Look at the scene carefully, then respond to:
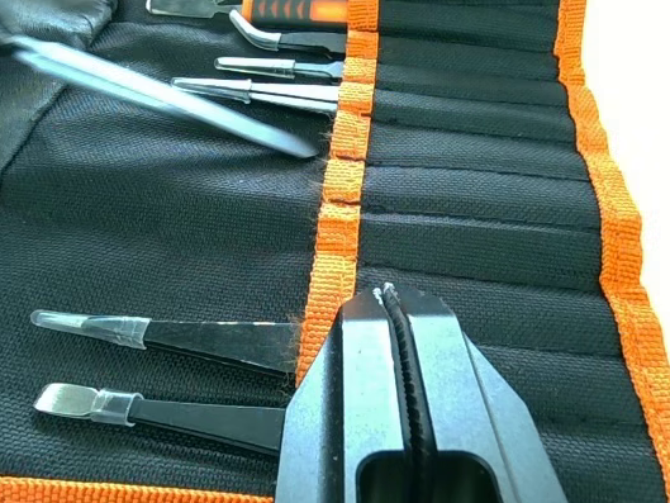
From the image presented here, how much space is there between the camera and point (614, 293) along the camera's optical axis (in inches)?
4.62

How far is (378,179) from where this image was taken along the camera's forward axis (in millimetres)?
134

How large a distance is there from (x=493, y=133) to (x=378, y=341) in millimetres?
98

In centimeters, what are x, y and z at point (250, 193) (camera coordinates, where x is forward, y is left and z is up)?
(13.1, 2.2, 1.5)

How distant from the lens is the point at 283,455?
0.195ft

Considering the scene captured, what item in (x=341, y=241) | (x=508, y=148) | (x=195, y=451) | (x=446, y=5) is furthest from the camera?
(x=446, y=5)

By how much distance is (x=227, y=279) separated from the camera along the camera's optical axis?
0.119 m

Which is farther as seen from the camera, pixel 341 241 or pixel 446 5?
pixel 446 5

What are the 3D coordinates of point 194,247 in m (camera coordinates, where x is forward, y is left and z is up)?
(0.123, 0.035, 0.001)

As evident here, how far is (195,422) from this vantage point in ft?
0.313

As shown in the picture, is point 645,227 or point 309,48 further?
point 309,48

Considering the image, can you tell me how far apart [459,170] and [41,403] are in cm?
11.4

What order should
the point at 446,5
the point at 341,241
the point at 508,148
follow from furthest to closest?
the point at 446,5
the point at 508,148
the point at 341,241

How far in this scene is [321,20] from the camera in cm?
17.4

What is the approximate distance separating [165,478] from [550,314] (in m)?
0.090

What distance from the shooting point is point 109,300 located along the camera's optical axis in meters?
0.113

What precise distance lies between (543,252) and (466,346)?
6.1 centimetres

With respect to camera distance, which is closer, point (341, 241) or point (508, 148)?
point (341, 241)

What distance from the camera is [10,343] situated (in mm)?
106

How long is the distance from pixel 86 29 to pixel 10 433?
0.127 m

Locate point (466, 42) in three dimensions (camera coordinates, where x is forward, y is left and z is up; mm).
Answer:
(172, -45, 72)

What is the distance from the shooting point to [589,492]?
0.092m

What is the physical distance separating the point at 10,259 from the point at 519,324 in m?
0.121
